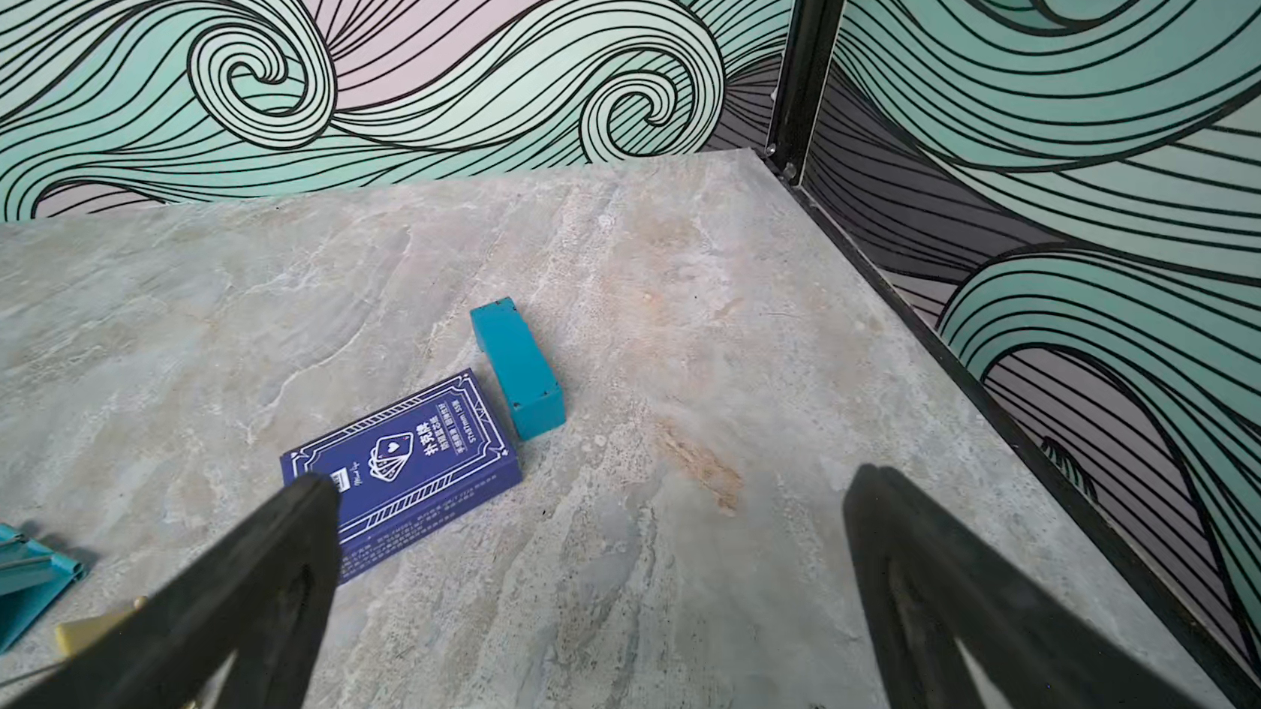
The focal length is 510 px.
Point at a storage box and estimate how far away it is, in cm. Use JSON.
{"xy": [422, 458], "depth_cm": 22.8}
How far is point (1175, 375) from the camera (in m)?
0.225
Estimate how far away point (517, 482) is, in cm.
23.8
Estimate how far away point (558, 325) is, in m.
0.326
